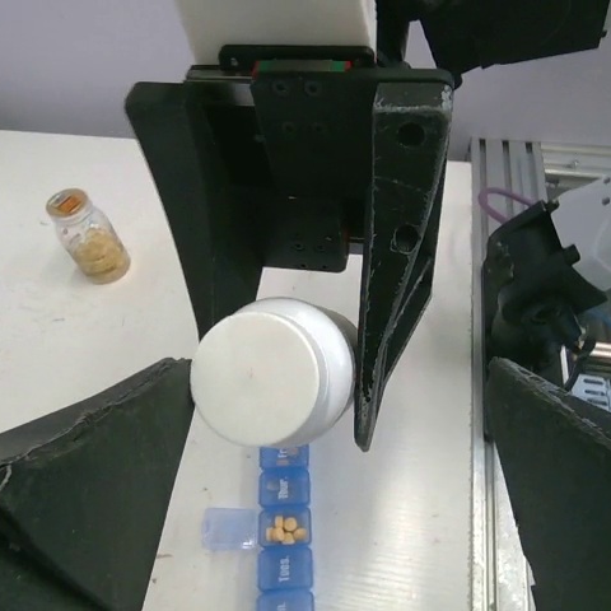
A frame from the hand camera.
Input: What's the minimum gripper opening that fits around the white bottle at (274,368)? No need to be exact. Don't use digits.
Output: Fifty-two millimetres.
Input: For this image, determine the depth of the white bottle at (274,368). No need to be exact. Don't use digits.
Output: One hundred forty-three millimetres.
